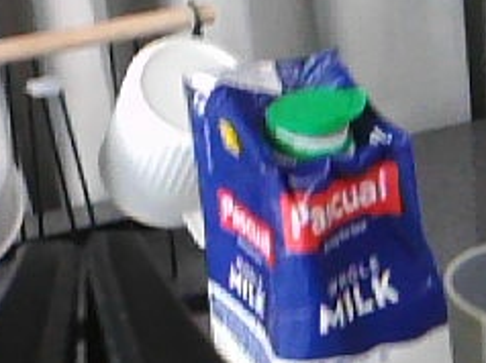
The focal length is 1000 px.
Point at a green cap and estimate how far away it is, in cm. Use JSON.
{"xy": [307, 119], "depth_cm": 34.3}
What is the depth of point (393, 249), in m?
0.346
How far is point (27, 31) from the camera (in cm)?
74.2
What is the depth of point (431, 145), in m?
0.770
